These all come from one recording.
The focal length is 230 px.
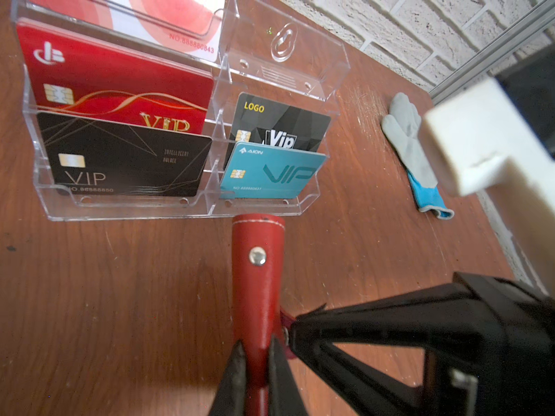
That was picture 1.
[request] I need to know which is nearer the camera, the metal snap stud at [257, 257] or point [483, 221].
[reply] The metal snap stud at [257, 257].
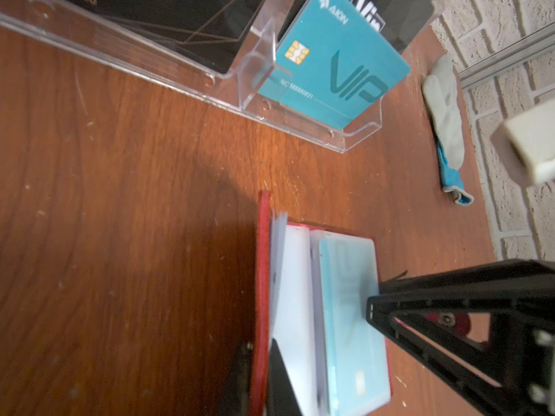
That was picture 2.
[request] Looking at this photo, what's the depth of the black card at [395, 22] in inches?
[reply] 5.6 in.
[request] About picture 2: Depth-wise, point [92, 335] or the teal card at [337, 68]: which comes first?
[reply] Point [92, 335].
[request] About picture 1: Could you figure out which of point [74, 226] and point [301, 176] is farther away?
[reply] Point [301, 176].
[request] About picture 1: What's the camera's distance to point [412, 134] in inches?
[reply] 17.2 in.
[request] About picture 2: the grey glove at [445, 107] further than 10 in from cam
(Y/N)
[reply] Y.
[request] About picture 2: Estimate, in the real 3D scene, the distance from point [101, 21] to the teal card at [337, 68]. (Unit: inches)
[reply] 4.5 in.
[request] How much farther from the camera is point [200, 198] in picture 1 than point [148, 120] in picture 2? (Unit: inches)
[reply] 3.5 in.
